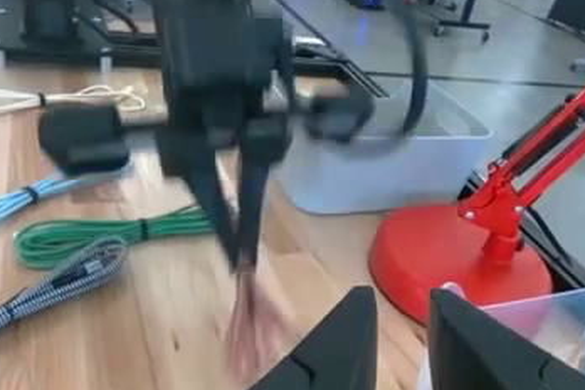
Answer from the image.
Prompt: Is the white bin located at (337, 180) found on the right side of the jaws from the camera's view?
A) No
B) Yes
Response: A) No

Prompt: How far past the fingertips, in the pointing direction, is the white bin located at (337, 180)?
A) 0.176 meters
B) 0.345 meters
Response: B) 0.345 meters

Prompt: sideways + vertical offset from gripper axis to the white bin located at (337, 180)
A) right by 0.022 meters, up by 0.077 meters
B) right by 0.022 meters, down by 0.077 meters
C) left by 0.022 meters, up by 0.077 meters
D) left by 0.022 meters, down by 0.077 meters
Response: D) left by 0.022 meters, down by 0.077 meters

